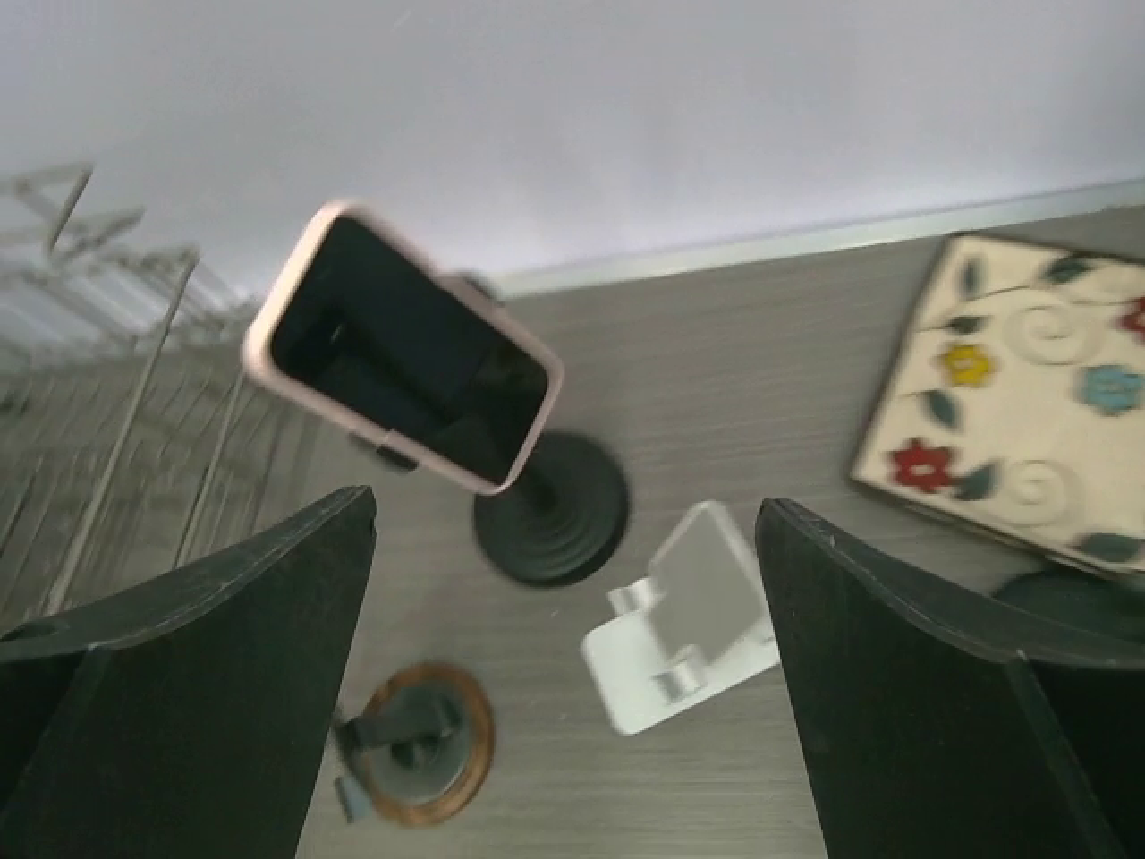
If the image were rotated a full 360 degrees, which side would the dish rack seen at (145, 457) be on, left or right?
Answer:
Left
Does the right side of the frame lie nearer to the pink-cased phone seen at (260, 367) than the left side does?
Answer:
No
